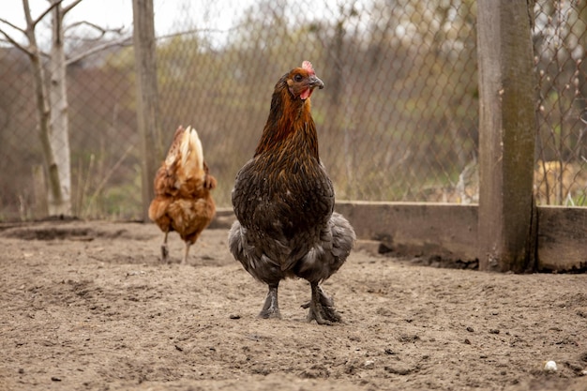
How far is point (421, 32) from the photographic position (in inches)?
195

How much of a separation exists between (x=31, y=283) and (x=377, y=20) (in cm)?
322

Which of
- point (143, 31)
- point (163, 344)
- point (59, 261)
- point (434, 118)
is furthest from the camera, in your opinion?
point (143, 31)

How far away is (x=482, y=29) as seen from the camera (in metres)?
3.88

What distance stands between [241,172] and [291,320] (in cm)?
76

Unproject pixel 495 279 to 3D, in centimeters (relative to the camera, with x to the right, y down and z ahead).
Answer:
(114, 48, 361)

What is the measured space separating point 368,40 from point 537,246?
2313mm

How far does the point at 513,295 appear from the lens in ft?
10.8

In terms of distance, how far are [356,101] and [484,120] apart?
5.78ft

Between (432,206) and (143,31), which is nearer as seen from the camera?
(432,206)

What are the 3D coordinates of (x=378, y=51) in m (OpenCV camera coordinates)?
(0.70, -1.19, 5.29)

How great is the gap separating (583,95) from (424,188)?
1.32m

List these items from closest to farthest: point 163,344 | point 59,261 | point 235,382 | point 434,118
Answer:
point 235,382 < point 163,344 < point 59,261 < point 434,118

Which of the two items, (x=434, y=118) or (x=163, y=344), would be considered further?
(x=434, y=118)

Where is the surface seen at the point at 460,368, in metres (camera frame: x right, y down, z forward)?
(0.59, 0.61, 2.27)

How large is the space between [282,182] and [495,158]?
61.1 inches

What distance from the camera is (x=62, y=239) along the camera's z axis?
627 centimetres

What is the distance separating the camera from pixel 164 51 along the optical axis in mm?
7035

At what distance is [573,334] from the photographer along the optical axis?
2.64 m

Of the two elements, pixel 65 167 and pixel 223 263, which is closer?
pixel 223 263

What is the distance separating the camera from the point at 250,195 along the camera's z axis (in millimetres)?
2934

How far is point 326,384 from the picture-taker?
209 centimetres

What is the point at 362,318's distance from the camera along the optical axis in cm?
316
